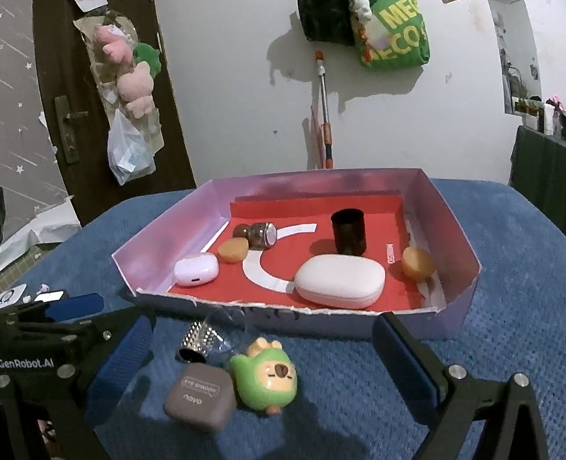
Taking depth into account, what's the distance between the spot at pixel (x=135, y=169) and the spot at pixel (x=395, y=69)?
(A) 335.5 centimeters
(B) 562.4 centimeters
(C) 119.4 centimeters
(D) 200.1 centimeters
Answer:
C
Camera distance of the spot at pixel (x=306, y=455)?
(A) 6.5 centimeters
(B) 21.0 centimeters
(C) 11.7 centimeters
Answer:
C
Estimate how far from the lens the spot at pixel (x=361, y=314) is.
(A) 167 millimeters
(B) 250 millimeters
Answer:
A
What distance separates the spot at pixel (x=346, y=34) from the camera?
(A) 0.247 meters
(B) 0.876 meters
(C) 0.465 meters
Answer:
B
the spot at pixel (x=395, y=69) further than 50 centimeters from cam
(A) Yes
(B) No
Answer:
A
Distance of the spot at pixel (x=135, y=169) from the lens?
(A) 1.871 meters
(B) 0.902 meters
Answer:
B
